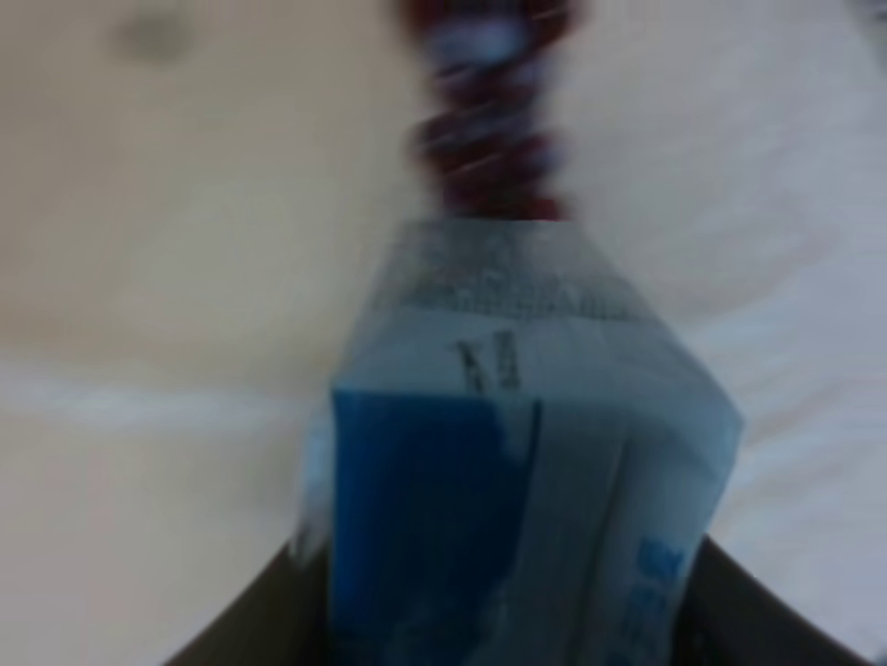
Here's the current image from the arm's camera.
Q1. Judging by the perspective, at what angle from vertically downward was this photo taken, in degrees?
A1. roughly 24°

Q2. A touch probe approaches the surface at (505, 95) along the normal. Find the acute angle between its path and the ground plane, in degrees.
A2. roughly 44°

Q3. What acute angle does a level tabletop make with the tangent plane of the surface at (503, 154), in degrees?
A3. roughly 29°

